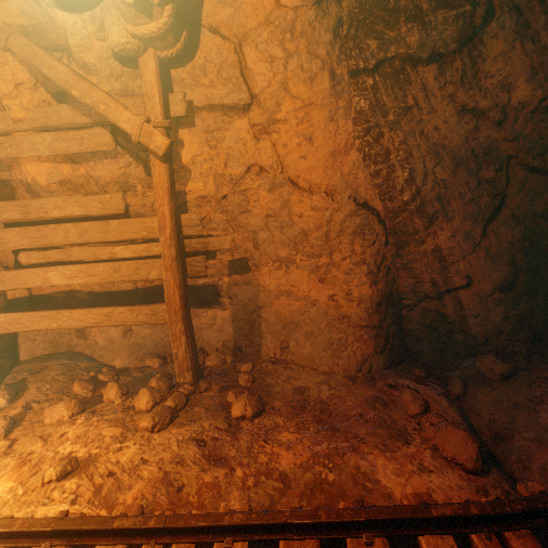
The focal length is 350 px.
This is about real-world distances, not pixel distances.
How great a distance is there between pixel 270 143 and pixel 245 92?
0.61 m

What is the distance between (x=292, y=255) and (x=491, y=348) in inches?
92.4

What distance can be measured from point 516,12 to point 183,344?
4.87 meters

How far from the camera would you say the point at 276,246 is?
430 centimetres

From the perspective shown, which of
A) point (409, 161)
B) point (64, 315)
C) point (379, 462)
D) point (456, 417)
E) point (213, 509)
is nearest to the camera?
point (213, 509)

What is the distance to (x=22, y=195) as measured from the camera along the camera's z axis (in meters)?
4.16

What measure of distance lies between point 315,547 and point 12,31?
4.78m

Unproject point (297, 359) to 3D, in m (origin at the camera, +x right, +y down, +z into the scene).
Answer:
(0.27, 1.01, 4.33)

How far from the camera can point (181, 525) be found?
2.33m

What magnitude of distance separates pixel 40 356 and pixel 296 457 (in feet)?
12.9

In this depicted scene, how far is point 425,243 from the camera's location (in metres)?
3.97

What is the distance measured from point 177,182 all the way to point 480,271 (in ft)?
11.9

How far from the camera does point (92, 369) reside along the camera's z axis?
188 inches

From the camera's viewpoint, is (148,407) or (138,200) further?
(138,200)

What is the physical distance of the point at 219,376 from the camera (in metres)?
4.40

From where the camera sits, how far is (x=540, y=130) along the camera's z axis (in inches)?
150

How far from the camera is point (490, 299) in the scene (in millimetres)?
3871

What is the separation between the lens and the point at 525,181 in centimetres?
406

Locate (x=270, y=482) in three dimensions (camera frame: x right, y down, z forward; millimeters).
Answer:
(-43, 1651, 2929)

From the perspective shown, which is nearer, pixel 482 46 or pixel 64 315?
pixel 482 46

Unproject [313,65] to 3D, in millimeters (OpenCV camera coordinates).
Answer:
(420, -2262, 3593)

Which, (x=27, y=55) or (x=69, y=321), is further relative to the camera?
(x=69, y=321)

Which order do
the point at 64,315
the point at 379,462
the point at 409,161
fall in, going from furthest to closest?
the point at 64,315 → the point at 409,161 → the point at 379,462
